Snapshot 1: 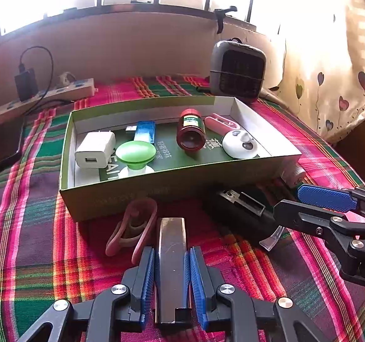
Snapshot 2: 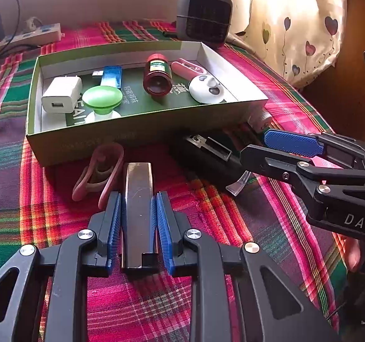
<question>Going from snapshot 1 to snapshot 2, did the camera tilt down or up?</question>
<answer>down</answer>
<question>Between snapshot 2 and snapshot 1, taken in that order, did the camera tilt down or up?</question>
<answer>up</answer>
